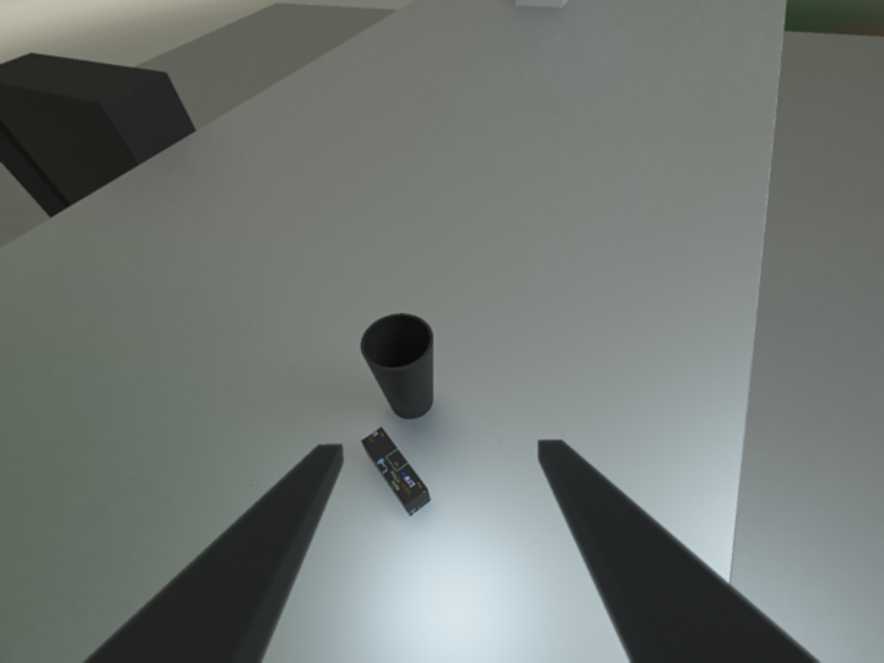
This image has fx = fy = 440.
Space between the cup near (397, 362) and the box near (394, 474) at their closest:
2.6 centimetres
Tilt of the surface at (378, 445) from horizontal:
0°
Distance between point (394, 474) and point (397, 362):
11.6 centimetres
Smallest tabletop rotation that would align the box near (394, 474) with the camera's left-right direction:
53°
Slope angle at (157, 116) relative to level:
90°
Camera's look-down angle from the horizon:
49°
